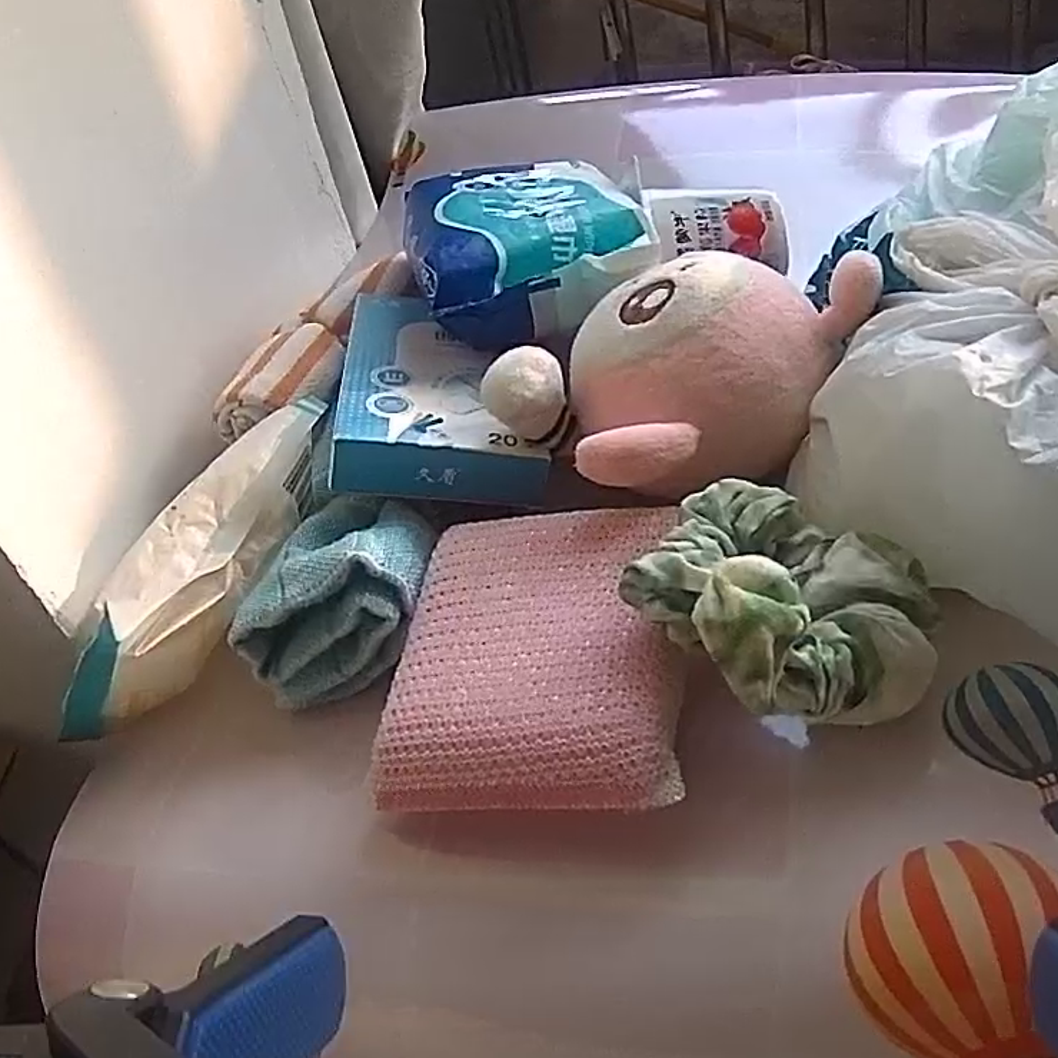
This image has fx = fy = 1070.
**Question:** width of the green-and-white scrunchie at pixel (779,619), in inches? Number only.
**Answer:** 3.3

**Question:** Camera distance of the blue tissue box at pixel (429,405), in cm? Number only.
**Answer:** 33.7

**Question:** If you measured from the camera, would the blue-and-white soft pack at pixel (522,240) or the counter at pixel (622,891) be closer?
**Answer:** counter

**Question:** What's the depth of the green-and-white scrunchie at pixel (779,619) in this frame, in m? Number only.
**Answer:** 0.239

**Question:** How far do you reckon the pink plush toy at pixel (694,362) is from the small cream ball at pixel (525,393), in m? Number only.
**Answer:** 0.052

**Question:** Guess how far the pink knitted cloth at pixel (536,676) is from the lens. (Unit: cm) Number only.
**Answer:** 27.3

